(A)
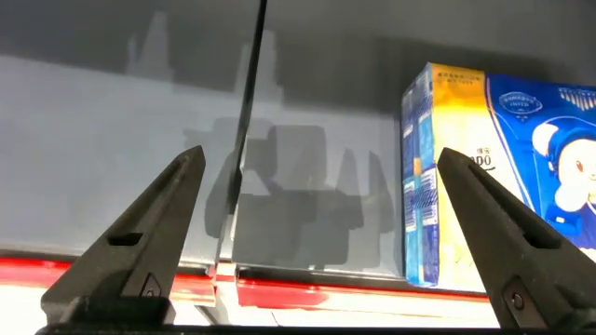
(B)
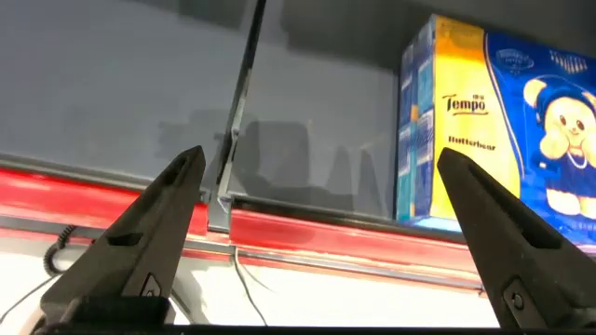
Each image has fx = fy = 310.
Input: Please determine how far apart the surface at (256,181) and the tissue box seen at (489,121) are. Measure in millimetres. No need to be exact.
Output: ~160 mm
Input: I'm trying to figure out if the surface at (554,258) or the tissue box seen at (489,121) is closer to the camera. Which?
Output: The surface at (554,258)
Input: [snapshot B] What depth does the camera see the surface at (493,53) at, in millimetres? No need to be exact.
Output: ~215 mm
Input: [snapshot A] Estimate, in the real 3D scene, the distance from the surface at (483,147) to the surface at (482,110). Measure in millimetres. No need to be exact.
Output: ~27 mm
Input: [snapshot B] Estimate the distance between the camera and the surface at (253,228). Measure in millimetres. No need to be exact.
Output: ~216 mm
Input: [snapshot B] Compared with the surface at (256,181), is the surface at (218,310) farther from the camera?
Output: Yes
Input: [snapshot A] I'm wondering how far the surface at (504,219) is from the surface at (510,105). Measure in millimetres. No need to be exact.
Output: ~158 mm
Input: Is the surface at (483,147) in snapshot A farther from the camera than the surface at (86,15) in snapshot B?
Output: No
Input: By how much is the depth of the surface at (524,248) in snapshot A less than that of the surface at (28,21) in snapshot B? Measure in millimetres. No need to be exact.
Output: 138 mm
